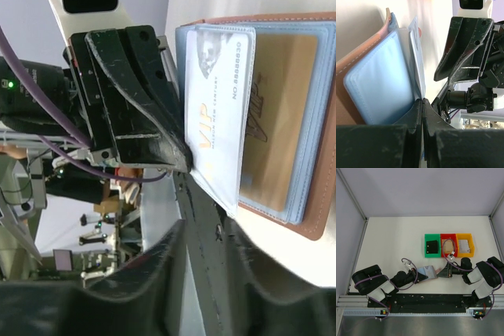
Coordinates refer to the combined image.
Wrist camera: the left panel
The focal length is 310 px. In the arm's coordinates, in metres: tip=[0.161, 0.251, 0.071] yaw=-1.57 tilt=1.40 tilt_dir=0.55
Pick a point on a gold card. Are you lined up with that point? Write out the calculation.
Gold card: at (276, 126)
Where the gripper would land if it went straight down: (278, 225)
Offset right in the picture ~ 0.013 m
Offset up in the picture ~ 0.049 m
Picture right, in the arm's axes = (cos(yaw), sin(yaw)) = (cos(-1.57), sin(-1.57)) = (0.001, -1.000)
Picture up, in the arm's axes = (-sin(yaw), cos(yaw)) = (1.000, 0.001)
Move = offset right * picture right + offset up * picture up = 0.013 * (0.001, -1.000) + 0.049 * (1.000, 0.001) = (0.049, -0.013) m
Goal = tip + move = (0.161, 0.251) + (0.049, -0.013) = (0.210, 0.238) m
Length of the move = sqrt(0.049**2 + (-0.013)**2) = 0.051 m
Lined up (within 0.02 m)? 0.051 >= 0.02, so no
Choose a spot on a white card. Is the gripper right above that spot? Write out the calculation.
White card: at (218, 110)
Where the gripper would land if it went straight down: (278, 225)
Offset right in the picture ~ 0.000 m
Offset up in the picture ~ 0.059 m
Picture right, in the arm's axes = (cos(yaw), sin(yaw)) = (cos(-1.57), sin(-1.57)) = (0.001, -1.000)
Picture up, in the arm's axes = (-sin(yaw), cos(yaw)) = (1.000, 0.001)
Move = offset right * picture right + offset up * picture up = 0.000 * (0.001, -1.000) + 0.059 * (1.000, 0.001) = (0.059, 0.000) m
Goal = tip + move = (0.161, 0.251) + (0.059, 0.000) = (0.220, 0.251) m
Length of the move = sqrt(0.059**2 + 0.000**2) = 0.059 m
Lined up (within 0.02 m)? 0.059 >= 0.02, so no
